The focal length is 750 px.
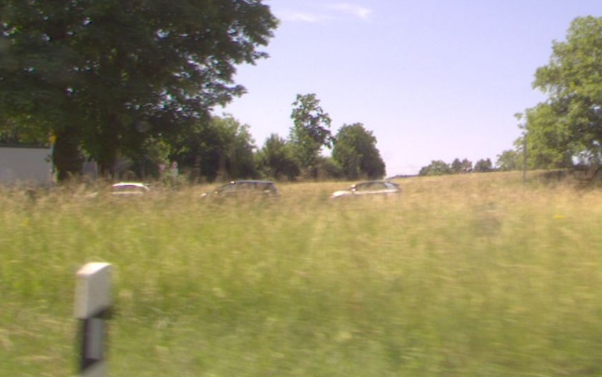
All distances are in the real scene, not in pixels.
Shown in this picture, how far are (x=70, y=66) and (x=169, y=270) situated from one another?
14.5m

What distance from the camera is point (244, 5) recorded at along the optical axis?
87.5 feet

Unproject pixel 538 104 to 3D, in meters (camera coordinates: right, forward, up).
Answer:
(17.76, 54.35, 6.05)

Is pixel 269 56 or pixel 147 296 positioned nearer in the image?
pixel 147 296

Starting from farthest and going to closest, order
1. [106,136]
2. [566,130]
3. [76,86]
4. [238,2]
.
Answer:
1. [566,130]
2. [238,2]
3. [106,136]
4. [76,86]

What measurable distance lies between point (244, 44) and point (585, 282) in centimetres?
2620

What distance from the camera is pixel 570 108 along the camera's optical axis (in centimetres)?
4925

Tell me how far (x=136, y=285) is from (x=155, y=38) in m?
17.4

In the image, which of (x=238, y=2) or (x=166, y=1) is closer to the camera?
(x=166, y=1)

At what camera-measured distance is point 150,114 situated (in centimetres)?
2628

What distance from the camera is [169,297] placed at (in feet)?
25.0

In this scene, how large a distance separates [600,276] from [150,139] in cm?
2074

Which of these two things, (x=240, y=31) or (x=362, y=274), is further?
(x=240, y=31)

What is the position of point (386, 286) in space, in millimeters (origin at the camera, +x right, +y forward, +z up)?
(783, 6855, -851)

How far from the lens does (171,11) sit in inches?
872

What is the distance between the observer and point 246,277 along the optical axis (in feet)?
24.4

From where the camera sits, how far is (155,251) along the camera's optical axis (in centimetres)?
954

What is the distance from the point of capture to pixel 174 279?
25.8 ft

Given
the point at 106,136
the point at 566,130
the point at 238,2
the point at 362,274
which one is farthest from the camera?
the point at 566,130

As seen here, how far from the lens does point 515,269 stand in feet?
21.9

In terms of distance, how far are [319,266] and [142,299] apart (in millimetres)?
1747

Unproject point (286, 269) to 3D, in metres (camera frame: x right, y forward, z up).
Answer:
(-0.11, 7.69, -0.77)

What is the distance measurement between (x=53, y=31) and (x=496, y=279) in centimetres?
2081
